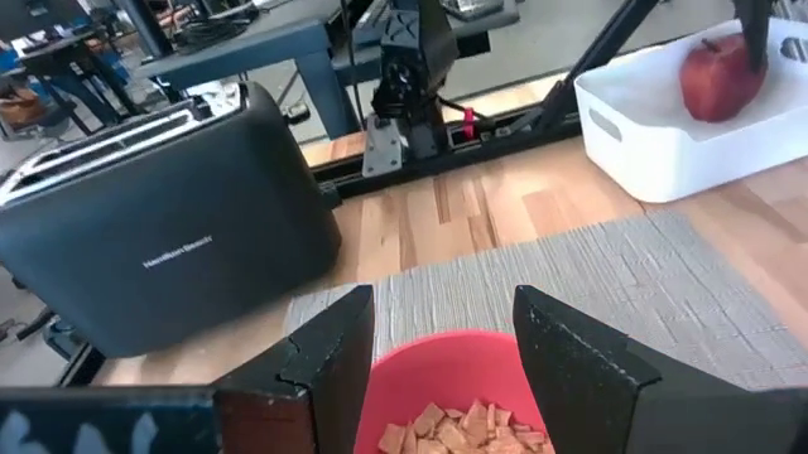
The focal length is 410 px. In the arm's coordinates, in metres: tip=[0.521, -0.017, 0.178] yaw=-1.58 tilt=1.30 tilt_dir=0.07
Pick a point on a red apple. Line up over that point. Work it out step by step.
Red apple: at (717, 77)
Where the gripper would land: below the image
Gap right in the image ≈ 0.265 m
Gap up in the image ≈ 0.320 m
Image right, in the arm's axes = (cos(yaw), sin(yaw)) = (cos(-1.58), sin(-1.58)) = (-0.009, -1.000)
Image up, in the arm's axes = (-sin(yaw), cos(yaw)) = (1.000, -0.009)
Move = gap right × image right + gap up × image up = 0.265 × (-0.009, -1.000) + 0.320 × (1.000, -0.009) = (0.318, -0.268) m
Target = tip + move = (0.521, -0.017) + (0.318, -0.268) = (0.839, -0.285) m
Distance to move = √(0.318² + (-0.268)²) = 0.416 m
Lined up to begin with (within 0.02 m)? 0.416 ≥ 0.02, so no
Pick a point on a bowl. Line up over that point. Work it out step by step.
Bowl: at (441, 377)
Where the gripper would land: below the image
Gap right in the image ≈ -0.028 m
Gap up in the image ≈ 0.069 m
Image right, in the arm's axes = (cos(yaw), sin(yaw)) = (cos(-1.58), sin(-1.58)) = (-0.009, -1.000)
Image up, in the arm's axes = (-sin(yaw), cos(yaw)) = (1.000, -0.009)
Move = gap right × image right + gap up × image up = -0.028 × (-0.009, -1.000) + 0.069 × (1.000, -0.009) = (0.069, 0.027) m
Target = tip + move = (0.521, -0.017) + (0.069, 0.027) = (0.590, 0.010) m
Distance to move = √(0.069² + 0.027²) = 0.074 m
Lined up to begin with (within 0.02 m)? 0.074 ≥ 0.02, so no
